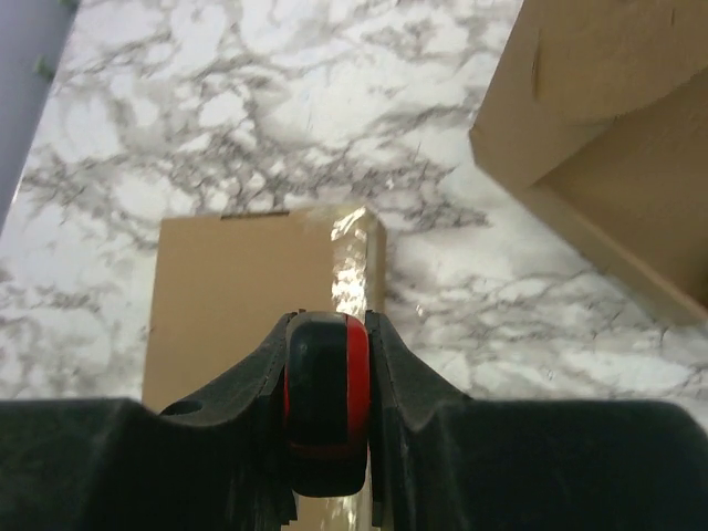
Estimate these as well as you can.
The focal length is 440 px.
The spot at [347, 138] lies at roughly 0.392 meters from the camera.
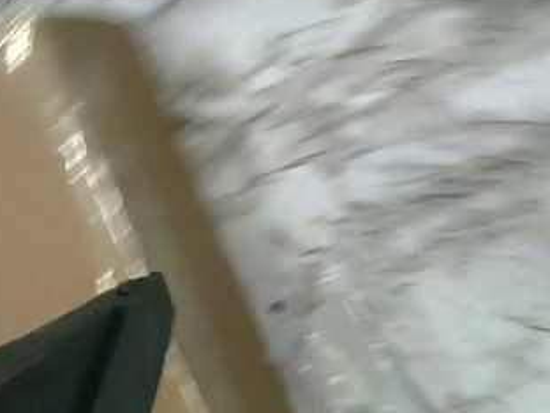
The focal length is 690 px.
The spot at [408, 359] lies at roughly 0.309 meters from the camera.
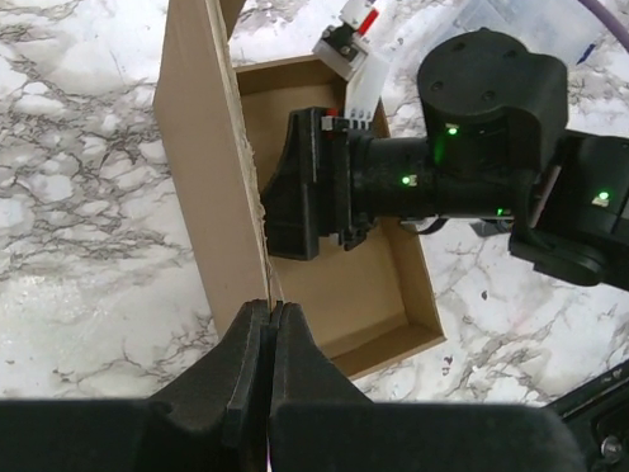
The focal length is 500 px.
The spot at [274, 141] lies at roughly 0.448 meters from the camera.
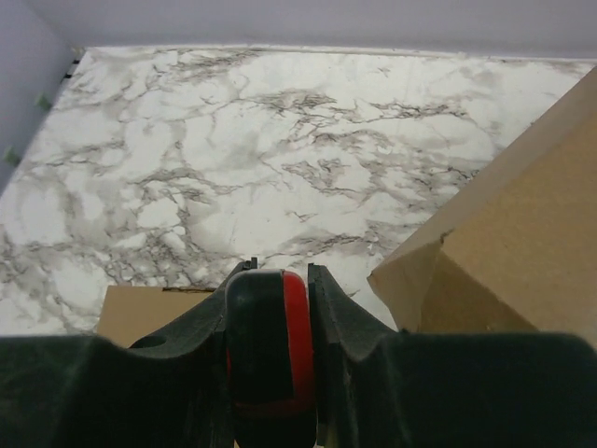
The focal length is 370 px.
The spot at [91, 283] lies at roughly 0.420 meters from the camera.
